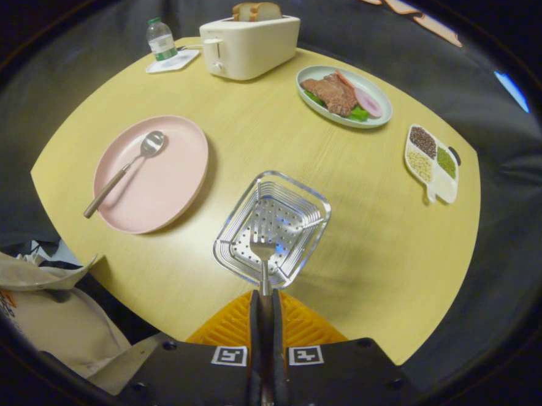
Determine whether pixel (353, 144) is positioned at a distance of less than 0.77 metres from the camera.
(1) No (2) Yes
(2)
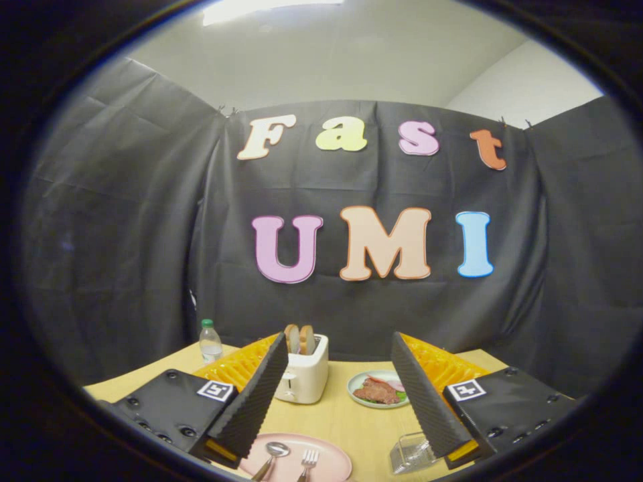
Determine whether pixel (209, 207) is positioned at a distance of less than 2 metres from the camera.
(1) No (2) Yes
(2)
